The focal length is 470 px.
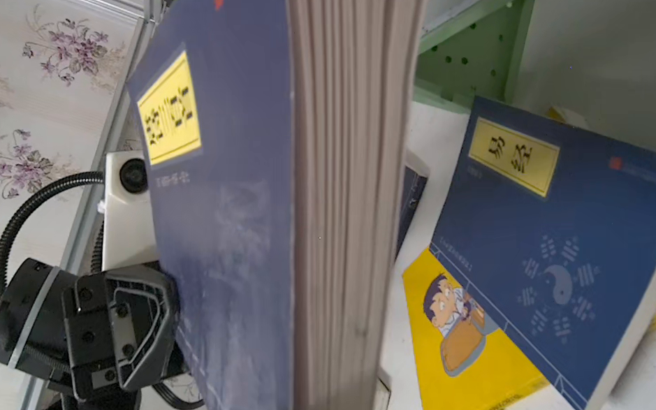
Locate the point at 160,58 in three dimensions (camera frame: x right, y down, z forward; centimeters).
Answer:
(-6.7, -5.4, 18.2)

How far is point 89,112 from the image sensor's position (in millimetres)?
819

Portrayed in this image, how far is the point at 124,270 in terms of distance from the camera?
0.881 feet

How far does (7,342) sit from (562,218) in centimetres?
38.2

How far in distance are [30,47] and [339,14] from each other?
925 mm

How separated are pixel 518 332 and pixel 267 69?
27.1 cm

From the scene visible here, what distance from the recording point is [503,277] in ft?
1.072

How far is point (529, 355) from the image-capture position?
29.3cm

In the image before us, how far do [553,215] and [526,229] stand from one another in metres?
0.025

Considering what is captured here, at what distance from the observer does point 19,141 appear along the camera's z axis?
0.771 metres

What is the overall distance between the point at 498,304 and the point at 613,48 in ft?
0.578

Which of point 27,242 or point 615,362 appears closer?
point 615,362

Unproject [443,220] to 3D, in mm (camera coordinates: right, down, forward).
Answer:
(97, 12, 407)

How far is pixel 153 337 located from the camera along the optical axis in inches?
9.68

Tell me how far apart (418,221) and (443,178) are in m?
0.052

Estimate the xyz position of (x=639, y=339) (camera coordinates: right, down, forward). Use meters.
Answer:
(0.152, 0.062, 0.243)

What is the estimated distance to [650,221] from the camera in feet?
0.767

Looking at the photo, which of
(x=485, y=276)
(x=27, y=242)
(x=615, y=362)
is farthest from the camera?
(x=27, y=242)

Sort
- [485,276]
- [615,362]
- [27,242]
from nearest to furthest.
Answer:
[615,362] → [485,276] → [27,242]

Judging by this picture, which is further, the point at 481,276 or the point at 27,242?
the point at 27,242

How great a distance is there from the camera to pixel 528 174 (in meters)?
0.317

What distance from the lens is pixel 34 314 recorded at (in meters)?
0.330

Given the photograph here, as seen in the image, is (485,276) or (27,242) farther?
(27,242)
